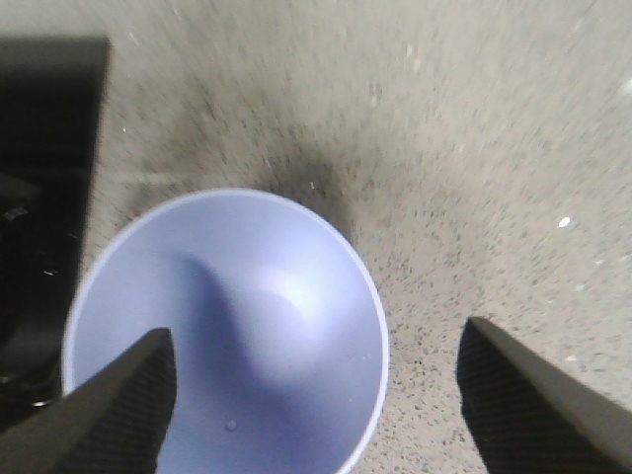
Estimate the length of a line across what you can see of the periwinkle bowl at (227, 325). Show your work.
Physical span ≈ 14.7 cm
Edges: (66, 331), (387, 331)
Apparent span = 387 − 66 = 321 px
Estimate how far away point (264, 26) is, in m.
0.334
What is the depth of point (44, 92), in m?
0.332
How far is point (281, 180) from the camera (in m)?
0.308
